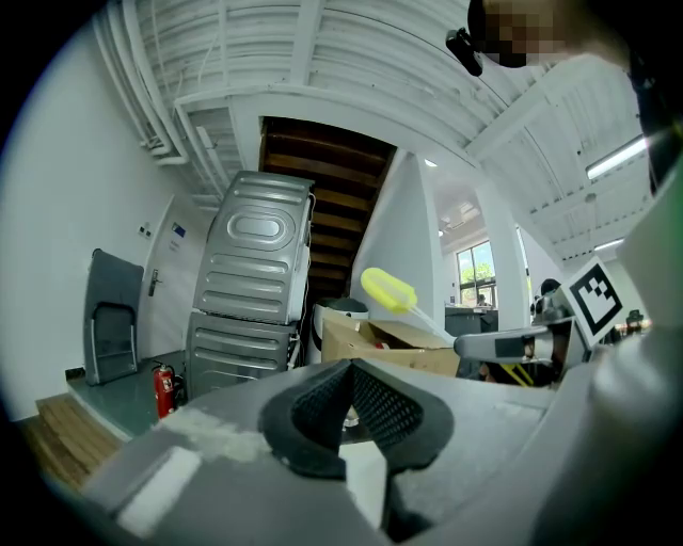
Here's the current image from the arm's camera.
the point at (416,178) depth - 1.150m
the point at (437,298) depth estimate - 0.901m
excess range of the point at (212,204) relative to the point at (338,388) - 1.878m
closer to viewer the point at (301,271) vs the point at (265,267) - the point at (265,267)
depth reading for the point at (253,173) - 0.786m
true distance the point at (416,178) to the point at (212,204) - 2.808m
